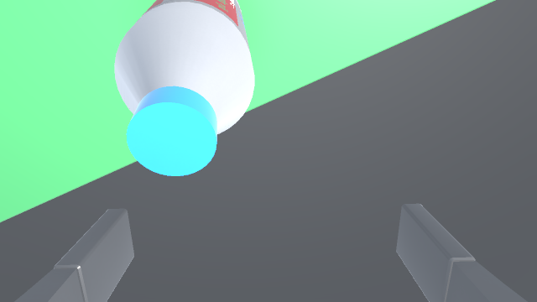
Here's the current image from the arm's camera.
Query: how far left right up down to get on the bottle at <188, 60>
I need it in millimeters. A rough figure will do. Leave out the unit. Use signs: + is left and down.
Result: (30, -60)
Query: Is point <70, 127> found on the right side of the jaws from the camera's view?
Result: No.
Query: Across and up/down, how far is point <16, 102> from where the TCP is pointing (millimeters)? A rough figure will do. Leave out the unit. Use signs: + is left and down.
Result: (209, -20)
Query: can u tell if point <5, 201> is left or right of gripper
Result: left
